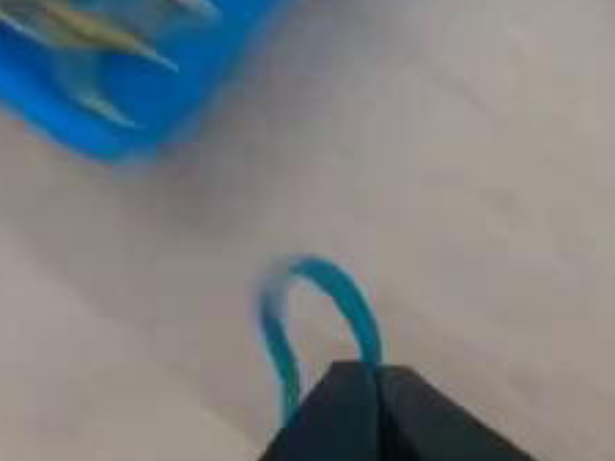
Q1. Could you estimate how far the spot at pixel x=179, y=229 is from the camera?
A. 3.5 in B. 8.2 in C. 5.3 in D. 2.3 in
A1. B

Q2. Could you estimate how far the spot at pixel x=231, y=322 is from the camera?
A. 11.7 in B. 8.0 in
A2. B

Q3. Could you estimate how far the spot at pixel x=608, y=445 is from the camera?
A. 15.5 in B. 7.7 in
A3. B

Q4. Could you estimate how far the spot at pixel x=437, y=267 is from the camera?
A. 16.4 in B. 68.3 in C. 8.0 in D. 33.4 in
A4. C

Q5. Could you estimate how far the spot at pixel x=231, y=407 is from the camera?
A. 13.9 in B. 7.9 in C. 2.5 in D. 4.5 in
A5. B

Q6. Could you estimate how far the spot at pixel x=487, y=325 is from the camera?
A. 3.9 in B. 16.0 in C. 7.9 in D. 1.9 in
A6. C

Q7. So how far away from us is the spot at pixel x=9, y=185 in this picture?
A. 5.1 in B. 8.3 in C. 3.1 in
A7. B

